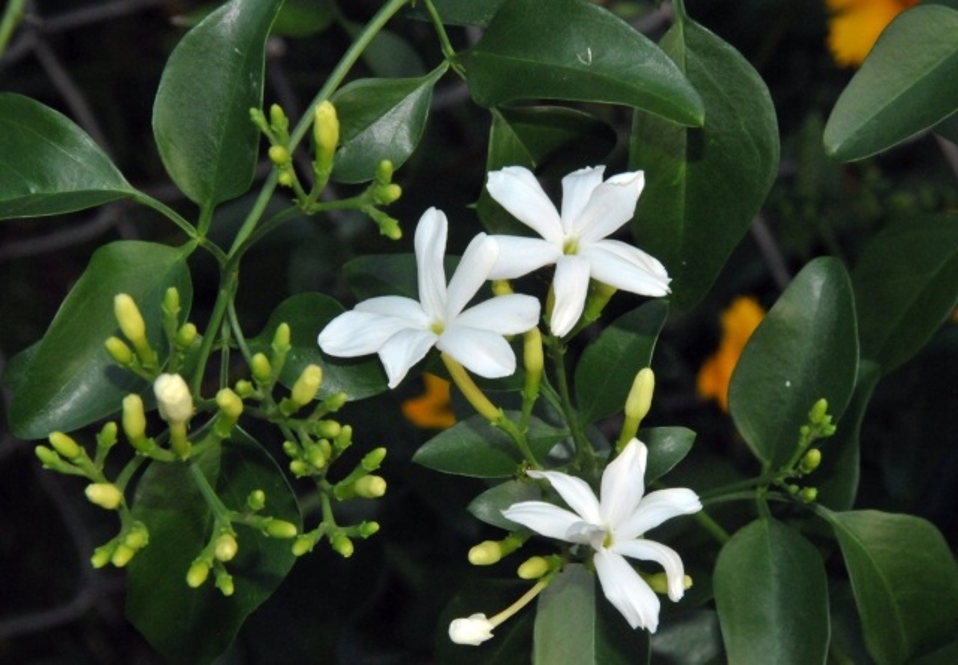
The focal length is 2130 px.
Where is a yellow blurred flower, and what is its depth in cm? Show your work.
Location: (729, 349)
Opposite edges: (708, 397), (750, 297)
Size in the image = sqrt((750 - 708)**2 + (397 - 297)**2) = 108 px
Physical size ~ 2.0 cm
Distance = focal length * physical size / size in the image = 2130 * 2.0 / 108 = 39.4 cm
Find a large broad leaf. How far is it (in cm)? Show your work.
Location: (705, 165)
Opposite edges: (681, 306), (720, 39)
Size in the image = sqrt((720 - 681)**2 + (306 - 39)**2) = 270 px
Physical size ~ 3.4 cm
Distance = focal length * physical size / size in the image = 2130 * 3.4 / 270 = 26.8 cm
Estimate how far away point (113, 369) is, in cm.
24.9
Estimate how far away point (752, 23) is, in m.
0.412
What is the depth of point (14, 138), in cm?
25.3
